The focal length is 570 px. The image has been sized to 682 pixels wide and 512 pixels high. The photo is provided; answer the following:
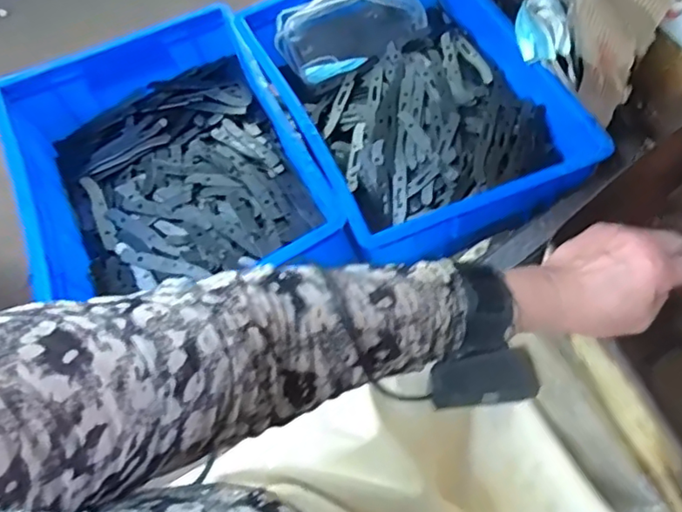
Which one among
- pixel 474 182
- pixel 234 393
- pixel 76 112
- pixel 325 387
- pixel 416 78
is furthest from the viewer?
pixel 76 112

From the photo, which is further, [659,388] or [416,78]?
[416,78]

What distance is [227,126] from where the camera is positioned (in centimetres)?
78.7

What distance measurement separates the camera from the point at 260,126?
79.1cm

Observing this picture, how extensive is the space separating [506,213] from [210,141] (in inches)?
15.69

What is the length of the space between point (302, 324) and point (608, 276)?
0.225 metres

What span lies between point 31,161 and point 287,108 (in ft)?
1.108

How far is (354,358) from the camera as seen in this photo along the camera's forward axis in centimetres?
35.2

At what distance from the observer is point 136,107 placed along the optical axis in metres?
0.826

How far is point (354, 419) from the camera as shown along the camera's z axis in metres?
0.527

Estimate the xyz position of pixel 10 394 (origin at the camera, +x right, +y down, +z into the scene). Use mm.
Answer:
(-110, 45, 228)

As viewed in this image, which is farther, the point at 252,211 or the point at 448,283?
the point at 252,211

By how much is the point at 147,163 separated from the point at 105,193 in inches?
2.35

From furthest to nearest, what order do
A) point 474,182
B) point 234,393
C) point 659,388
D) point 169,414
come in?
point 474,182 → point 659,388 → point 234,393 → point 169,414

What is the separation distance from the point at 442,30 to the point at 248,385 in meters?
0.641

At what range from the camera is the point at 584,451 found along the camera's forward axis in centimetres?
53.5

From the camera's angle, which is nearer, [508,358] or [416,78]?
[508,358]

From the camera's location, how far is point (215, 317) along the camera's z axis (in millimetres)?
306

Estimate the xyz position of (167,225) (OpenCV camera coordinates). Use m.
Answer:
(-0.199, -0.041, 0.729)

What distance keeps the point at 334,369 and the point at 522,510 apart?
1.060 feet

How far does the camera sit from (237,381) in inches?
12.01

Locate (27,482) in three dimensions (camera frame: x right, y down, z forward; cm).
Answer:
(-10.2, 7.4, 22.7)

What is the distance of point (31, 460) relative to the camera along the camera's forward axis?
8.98 inches
